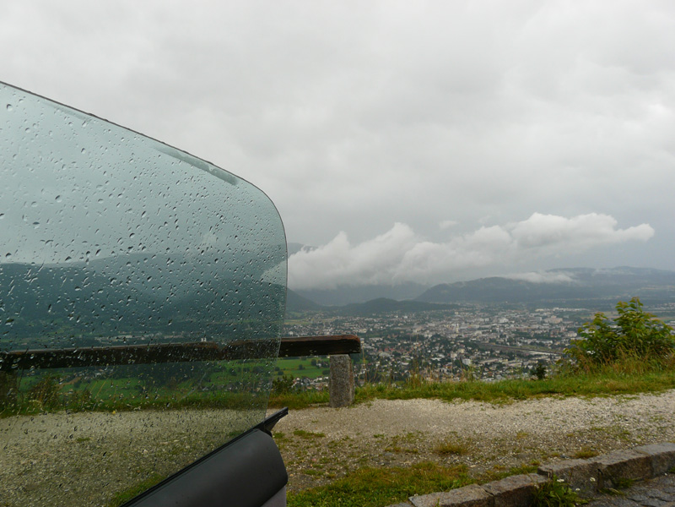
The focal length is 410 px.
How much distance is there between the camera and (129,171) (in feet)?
3.23

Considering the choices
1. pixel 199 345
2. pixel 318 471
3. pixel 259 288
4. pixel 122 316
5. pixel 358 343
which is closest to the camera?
pixel 122 316

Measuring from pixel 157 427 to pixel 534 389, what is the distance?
6.65 meters

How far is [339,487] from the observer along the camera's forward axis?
130 inches

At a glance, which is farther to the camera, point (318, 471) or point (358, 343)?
point (358, 343)

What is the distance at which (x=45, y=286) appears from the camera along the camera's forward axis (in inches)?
30.4

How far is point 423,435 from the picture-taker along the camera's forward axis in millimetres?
4602

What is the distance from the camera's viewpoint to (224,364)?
4.34 feet

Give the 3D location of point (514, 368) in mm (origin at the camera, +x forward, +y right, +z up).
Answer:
(9188, 3965, -2583)

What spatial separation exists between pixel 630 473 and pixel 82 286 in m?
4.29

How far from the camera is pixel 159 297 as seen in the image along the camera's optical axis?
1.04 meters

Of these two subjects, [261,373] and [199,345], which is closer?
[199,345]

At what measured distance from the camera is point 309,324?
15219 millimetres

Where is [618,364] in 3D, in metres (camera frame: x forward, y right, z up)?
(7.80, 5.34, -2.11)

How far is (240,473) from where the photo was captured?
1.19 meters

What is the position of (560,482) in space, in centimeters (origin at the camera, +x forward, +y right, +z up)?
(304, 165, -169)

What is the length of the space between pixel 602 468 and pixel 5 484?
3993mm

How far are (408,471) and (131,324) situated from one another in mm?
3338

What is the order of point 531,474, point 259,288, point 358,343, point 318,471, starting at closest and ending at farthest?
point 259,288 → point 531,474 → point 318,471 → point 358,343

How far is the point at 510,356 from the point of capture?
14812 millimetres

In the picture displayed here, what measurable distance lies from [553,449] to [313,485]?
2347mm

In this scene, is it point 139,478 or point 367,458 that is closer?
point 139,478

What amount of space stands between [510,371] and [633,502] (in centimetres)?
597
